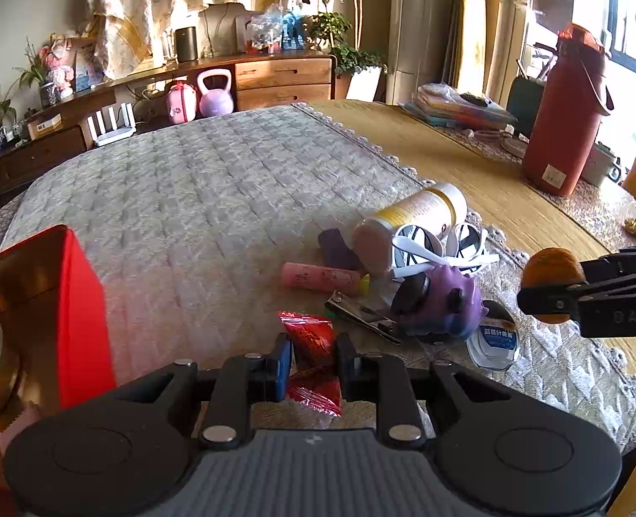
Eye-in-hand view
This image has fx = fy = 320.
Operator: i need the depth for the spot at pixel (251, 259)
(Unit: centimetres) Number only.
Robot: 24.4
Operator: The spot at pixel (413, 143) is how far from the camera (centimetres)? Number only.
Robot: 44.5
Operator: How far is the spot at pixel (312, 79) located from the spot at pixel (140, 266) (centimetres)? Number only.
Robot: 154.2
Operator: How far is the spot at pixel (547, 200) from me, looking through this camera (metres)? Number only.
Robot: 0.351
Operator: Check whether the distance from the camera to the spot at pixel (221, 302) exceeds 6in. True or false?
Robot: true
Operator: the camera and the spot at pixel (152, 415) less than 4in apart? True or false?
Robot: true
